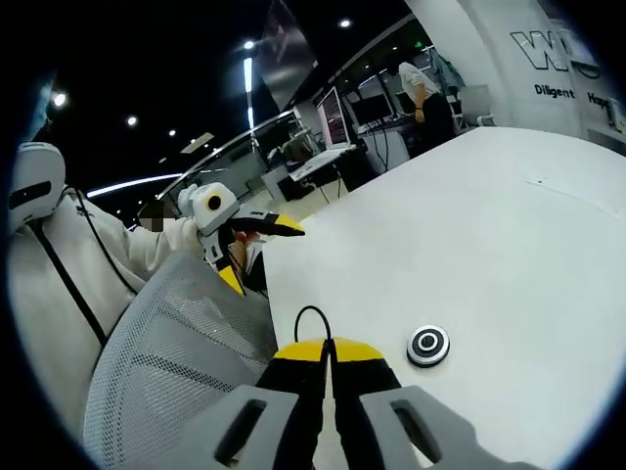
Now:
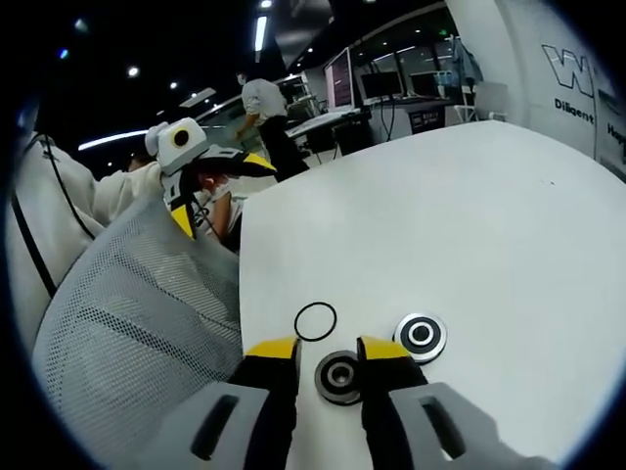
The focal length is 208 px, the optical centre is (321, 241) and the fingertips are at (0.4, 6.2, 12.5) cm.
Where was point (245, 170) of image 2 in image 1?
[276, 231]
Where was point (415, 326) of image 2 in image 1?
[423, 336]
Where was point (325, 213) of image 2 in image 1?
[341, 252]
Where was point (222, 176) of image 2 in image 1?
[254, 233]
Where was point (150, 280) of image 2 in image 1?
[195, 327]
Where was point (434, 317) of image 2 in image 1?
[438, 327]
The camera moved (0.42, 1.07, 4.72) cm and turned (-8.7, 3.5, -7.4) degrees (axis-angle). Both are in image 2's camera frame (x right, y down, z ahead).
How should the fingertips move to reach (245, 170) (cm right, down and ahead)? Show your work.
In image 1: (276, 231)
Lens distortion: too large to triangulate
Depth by eye: about 24.3 cm
Right of the camera: about -9.8 cm
Down from the camera: about -9.0 cm
Offset = (right, down, depth) - fingertips = (-9.8, -9.0, 24.3) - (0.4, 6.2, 12.5) = (-10.2, -15.2, 11.8) cm
Between the fingers? no
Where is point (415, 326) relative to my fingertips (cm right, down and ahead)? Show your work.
In image 1: (423, 336)
Lens distortion: too large to triangulate
Depth by eye: about 13.7 cm
Right of the camera: about 7.1 cm
Down from the camera: about 6.5 cm
Offset = (right, down, depth) - fingertips = (7.1, 6.5, 13.7) - (0.4, 6.2, 12.5) = (6.7, 0.3, 1.2) cm
Between the fingers? no
